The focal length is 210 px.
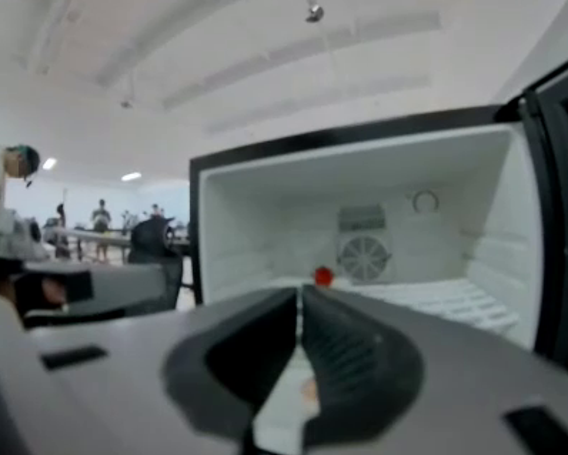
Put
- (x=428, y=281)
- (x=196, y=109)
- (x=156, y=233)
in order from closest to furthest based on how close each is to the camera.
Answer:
1. (x=428, y=281)
2. (x=156, y=233)
3. (x=196, y=109)

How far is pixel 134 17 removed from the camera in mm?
1581

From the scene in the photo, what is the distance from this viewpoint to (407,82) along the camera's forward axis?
2.671 meters

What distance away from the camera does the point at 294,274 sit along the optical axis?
1.402 feet

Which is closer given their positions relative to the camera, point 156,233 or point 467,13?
point 156,233

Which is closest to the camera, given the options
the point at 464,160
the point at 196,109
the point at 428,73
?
the point at 464,160

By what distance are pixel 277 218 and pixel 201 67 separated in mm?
3536

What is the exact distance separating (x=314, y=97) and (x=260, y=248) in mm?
3678

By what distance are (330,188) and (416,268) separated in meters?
0.210

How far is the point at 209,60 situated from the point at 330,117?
2.265m

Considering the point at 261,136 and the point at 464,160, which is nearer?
the point at 464,160

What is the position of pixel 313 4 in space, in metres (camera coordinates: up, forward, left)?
(1.962, 1.280, -0.239)

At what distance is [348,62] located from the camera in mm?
2543

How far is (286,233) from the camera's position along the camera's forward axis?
43.9 centimetres

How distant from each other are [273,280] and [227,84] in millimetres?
3639

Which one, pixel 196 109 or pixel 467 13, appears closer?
pixel 467 13

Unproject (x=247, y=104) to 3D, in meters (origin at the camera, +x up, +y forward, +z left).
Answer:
(2.181, 3.444, 0.688)

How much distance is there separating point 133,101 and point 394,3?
433.7cm

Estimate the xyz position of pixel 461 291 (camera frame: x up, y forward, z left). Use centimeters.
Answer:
(-10.1, 25.0, -24.4)

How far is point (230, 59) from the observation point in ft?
8.412

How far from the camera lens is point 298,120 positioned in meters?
3.607

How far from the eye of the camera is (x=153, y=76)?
2.661m

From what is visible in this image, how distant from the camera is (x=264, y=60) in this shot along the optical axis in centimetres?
264.8
